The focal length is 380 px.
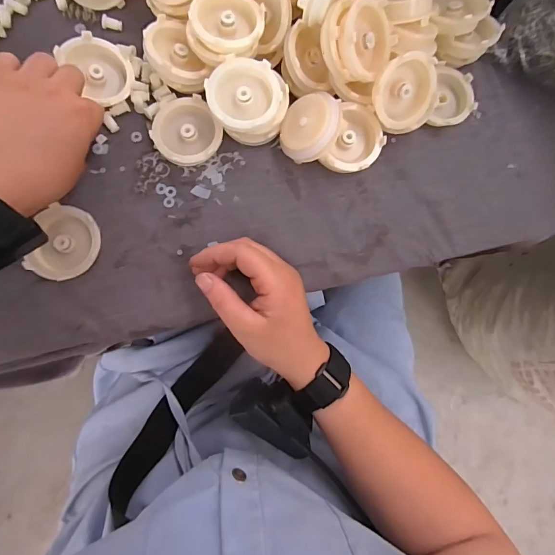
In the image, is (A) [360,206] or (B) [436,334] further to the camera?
(B) [436,334]

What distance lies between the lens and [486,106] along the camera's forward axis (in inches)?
14.20

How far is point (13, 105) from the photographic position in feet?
0.76

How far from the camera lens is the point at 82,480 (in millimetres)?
396

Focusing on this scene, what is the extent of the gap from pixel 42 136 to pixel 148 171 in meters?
0.10

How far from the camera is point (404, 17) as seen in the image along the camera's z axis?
0.30 metres

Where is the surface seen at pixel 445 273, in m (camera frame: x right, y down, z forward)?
(0.475, -0.014, 1.050)

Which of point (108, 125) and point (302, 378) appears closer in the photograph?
point (302, 378)

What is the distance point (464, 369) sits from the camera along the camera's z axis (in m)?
1.04

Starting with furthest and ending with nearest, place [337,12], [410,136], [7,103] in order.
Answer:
[410,136]
[337,12]
[7,103]

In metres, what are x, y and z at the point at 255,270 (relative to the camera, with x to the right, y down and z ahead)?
(-0.015, -0.006, 0.263)

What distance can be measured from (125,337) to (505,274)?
2.813 ft

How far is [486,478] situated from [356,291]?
905mm

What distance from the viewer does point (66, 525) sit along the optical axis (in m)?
0.38

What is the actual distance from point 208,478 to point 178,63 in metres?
0.34

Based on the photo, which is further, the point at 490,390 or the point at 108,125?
the point at 490,390

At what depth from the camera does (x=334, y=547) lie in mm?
223

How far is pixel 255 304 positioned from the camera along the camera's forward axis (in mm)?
273

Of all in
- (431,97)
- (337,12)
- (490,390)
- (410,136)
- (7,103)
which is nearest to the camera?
(7,103)

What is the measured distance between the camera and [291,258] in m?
0.33

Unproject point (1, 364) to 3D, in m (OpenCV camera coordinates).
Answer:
(-0.220, 0.069, 0.309)

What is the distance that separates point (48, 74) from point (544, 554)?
150.8cm

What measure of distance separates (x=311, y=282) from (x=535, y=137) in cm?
26.4
